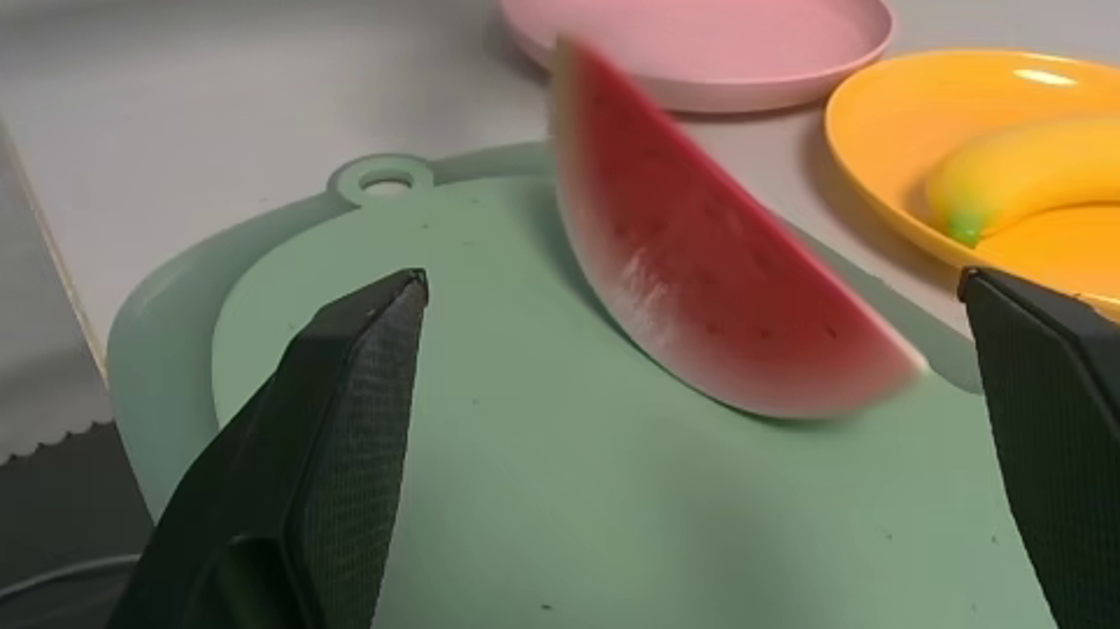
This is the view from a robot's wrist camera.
Suppose a light puff of air blows the watermelon @ 706,280 slightly toward the camera's right. Do the watermelon @ 706,280 and the banana @ 1011,175 end up further apart or closer together? closer together
To grab the watermelon @ 706,280 from the side while staying clear of the banana @ 1011,175, approach from its left or right side, camera's view? left
